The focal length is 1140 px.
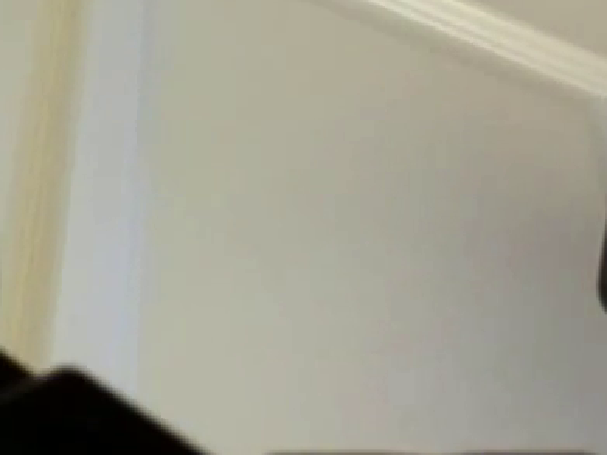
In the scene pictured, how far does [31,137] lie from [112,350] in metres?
0.070

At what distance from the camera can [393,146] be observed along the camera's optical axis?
442 mm

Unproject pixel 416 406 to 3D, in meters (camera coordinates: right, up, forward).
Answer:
(0.033, -0.055, 0.375)

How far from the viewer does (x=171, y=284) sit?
0.355m

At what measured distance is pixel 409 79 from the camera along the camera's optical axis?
47.2 cm

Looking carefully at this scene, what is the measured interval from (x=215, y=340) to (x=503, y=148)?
0.578ft

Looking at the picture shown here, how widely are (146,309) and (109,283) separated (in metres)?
0.014

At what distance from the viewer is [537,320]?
1.394 feet

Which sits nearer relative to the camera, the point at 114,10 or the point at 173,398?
the point at 173,398

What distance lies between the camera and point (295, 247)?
0.389 m

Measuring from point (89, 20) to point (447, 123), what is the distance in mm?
152

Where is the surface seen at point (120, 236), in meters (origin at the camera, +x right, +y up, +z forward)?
(-0.057, -0.003, 0.355)

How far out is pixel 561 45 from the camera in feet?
1.733

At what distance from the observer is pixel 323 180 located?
0.412m

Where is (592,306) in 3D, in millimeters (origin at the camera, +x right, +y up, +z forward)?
(102, -27, 445)

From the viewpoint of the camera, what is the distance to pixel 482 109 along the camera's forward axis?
0.484 m

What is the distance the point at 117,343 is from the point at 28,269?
0.034 metres

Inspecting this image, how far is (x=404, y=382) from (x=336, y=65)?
0.136m

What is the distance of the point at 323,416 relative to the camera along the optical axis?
0.356 meters

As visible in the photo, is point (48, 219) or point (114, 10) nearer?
point (48, 219)
